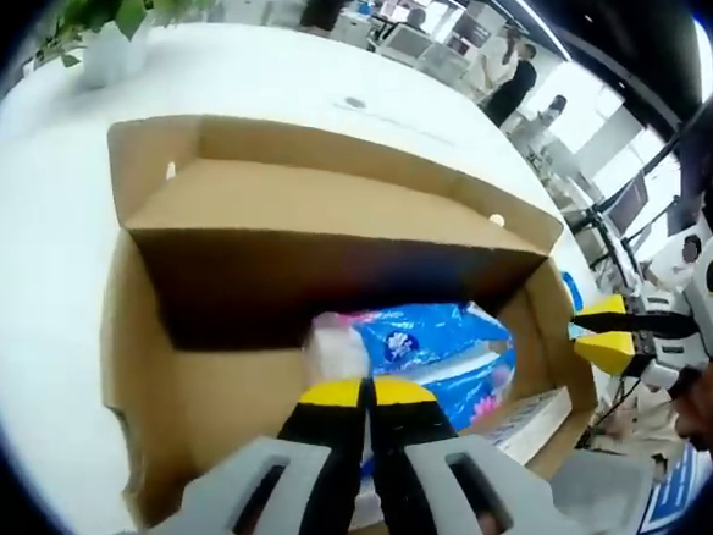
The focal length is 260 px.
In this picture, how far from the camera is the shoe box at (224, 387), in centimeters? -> 12.8 cm
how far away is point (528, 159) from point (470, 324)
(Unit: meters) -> 4.997 m
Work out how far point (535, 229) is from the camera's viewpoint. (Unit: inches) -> 8.2 in
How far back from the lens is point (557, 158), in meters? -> 3.093 m
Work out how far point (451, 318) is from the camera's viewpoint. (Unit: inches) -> 6.2 in
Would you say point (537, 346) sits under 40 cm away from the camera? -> yes
